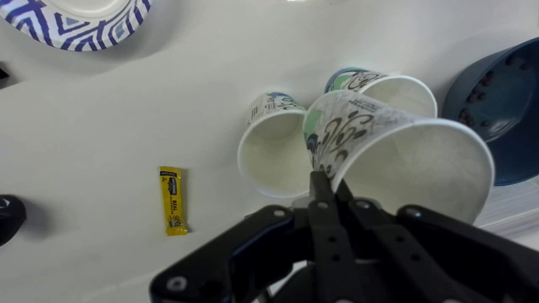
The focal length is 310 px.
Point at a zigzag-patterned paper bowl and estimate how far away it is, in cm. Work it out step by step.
Pixel: (70, 32)
Edge pixels: (13, 25), (139, 25)
Size in pixels = 139 - 13 = 126 px
Real size ≈ 10.7 cm
Distance = focal length · real size / size in pixels = 310 · 10.7 / 126 = 26.3 cm
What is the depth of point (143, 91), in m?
0.346
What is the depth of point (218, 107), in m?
0.365
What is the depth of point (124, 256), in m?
0.455
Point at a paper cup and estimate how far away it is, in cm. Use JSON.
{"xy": [410, 159], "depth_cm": 19.1}
